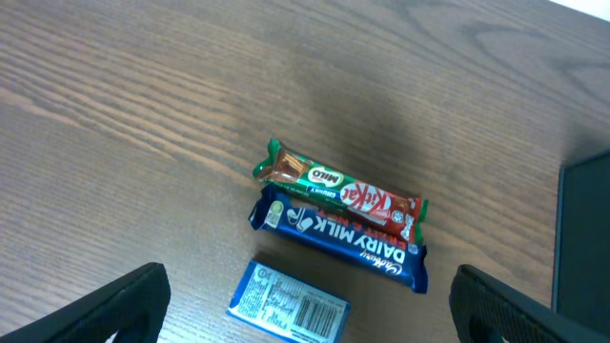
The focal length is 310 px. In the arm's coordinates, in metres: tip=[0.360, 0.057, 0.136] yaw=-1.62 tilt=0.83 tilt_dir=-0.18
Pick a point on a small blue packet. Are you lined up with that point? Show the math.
Small blue packet: pixel (289, 302)
Going straight down, the gripper lands at: (279, 285)
Offset right in the image ≈ 0.007 m
Offset up in the image ≈ -0.011 m
Image right, in the arm's axes = (cos(yaw), sin(yaw)) = (cos(-1.62), sin(-1.62)) = (-0.049, -0.999)
Image up, in the arm's axes = (-sin(yaw), cos(yaw)) = (0.999, -0.049)
Move = offset right · image right + offset up · image up = 0.007 · (-0.049, -0.999) + (-0.011) · (0.999, -0.049) = (-0.011, -0.006) m
Goal = tip + move = (0.360, 0.057) + (-0.011, -0.006) = (0.349, 0.051) m
Length of the move = √((-0.011)² + (-0.006)²) = 0.013 m
Lined up (within 0.02 m)? 0.013 < 0.02, so yes
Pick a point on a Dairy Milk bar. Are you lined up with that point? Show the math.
Dairy Milk bar: pixel (339, 237)
Going straight down, the gripper lands at: (279, 285)
Offset right in the image ≈ 0.043 m
Offset up in the image ≈ 0.034 m
Image right, in the arm's axes = (cos(yaw), sin(yaw)) = (cos(-1.62), sin(-1.62)) = (-0.049, -0.999)
Image up, in the arm's axes = (-sin(yaw), cos(yaw)) = (0.999, -0.049)
Move = offset right · image right + offset up · image up = 0.043 · (-0.049, -0.999) + 0.034 · (0.999, -0.049) = (0.032, -0.045) m
Goal = tip + move = (0.360, 0.057) + (0.032, -0.045) = (0.392, 0.012) m
Length of the move = √(0.032² + (-0.045)²) = 0.055 m
Lined up (within 0.02 m)? 0.055 ≥ 0.02, so no
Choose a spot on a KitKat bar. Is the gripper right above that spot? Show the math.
KitKat bar: pixel (344, 193)
Going straight down, the gripper lands at: (279, 285)
Offset right in the image ≈ 0.047 m
Offset up in the image ≈ 0.066 m
Image right, in the arm's axes = (cos(yaw), sin(yaw)) = (cos(-1.62), sin(-1.62)) = (-0.049, -0.999)
Image up, in the arm's axes = (-sin(yaw), cos(yaw)) = (0.999, -0.049)
Move = offset right · image right + offset up · image up = 0.047 · (-0.049, -0.999) + 0.066 · (0.999, -0.049) = (0.064, -0.050) m
Goal = tip + move = (0.360, 0.057) + (0.064, -0.050) = (0.424, 0.007) m
Length of the move = √(0.064² + (-0.050)²) = 0.081 m
Lined up (within 0.02 m)? 0.081 ≥ 0.02, so no
